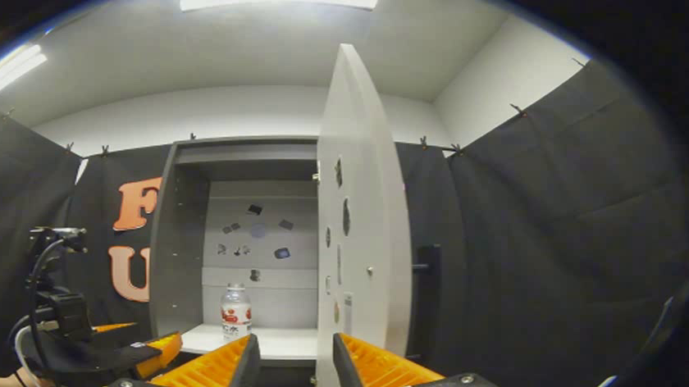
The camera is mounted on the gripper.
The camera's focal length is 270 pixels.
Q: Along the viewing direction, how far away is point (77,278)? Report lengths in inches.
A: It's about 20.5 in away.
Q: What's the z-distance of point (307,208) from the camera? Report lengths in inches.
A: Point (307,208) sits about 29.8 in away.
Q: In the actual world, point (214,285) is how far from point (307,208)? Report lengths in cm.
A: That's roughly 37.0 cm.
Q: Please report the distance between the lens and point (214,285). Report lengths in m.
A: Around 0.606 m.
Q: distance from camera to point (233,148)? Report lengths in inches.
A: I'd say 21.6 in.
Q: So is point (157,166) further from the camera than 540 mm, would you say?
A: Yes.
